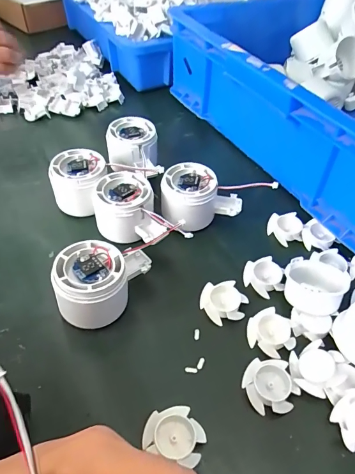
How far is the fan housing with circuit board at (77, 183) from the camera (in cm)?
40.1
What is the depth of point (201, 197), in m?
0.368
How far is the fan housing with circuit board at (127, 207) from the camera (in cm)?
37.4
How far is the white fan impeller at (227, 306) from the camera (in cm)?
33.2
